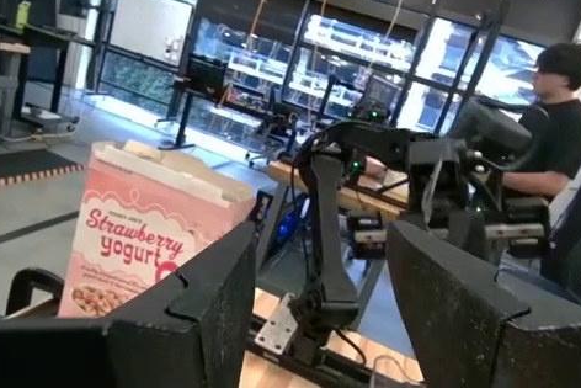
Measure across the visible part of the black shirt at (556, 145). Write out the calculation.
Actual size ≈ 32.0 cm
Endpoints: (555, 172), (559, 104)
Apparent size = √((559 - 555)² + (172 - 104)²) = 68 px
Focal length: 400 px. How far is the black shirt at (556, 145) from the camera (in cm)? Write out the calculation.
Distance = focal length · actual size / apparent size = 400 · 32.0 / 68 = 188.2 cm
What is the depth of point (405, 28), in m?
4.482
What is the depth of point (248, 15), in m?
4.725
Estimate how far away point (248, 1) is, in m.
4.717
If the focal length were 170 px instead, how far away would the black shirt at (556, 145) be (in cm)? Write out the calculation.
Distance = focal length · actual size / apparent size = 170 · 32.0 / 68 = 80.0 cm
